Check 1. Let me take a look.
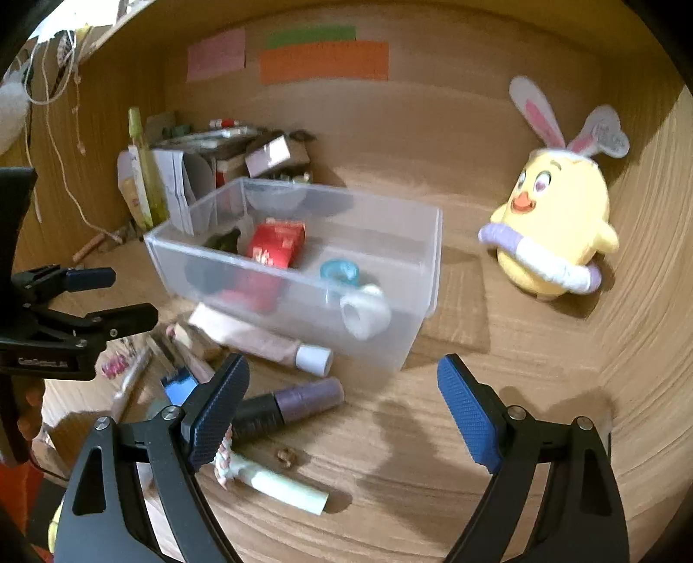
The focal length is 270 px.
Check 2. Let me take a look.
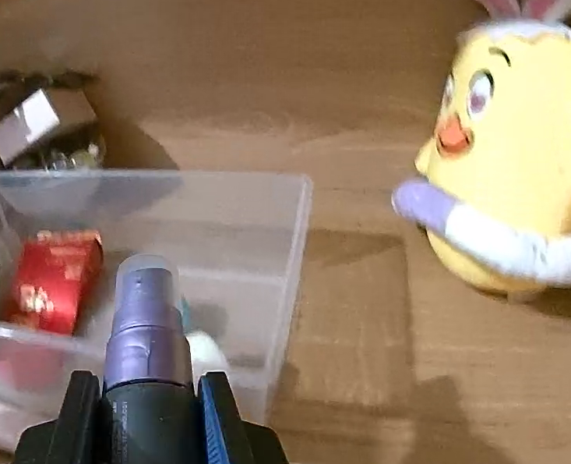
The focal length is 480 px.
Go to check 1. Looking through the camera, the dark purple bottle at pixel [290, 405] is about 15.3 cm away.
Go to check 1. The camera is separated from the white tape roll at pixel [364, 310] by 16.6 cm.
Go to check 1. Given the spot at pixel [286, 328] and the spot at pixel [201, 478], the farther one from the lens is the spot at pixel [286, 328].
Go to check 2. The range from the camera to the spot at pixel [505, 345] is 28.2 cm.
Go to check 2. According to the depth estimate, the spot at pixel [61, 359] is 18.8 cm from the camera.
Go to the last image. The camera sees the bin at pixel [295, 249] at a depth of 24.1 cm.
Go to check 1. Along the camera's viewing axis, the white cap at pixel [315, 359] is 18.6 cm out.
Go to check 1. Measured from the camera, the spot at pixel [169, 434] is 5.5 cm away.
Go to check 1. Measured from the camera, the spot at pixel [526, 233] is 22.0 cm away.
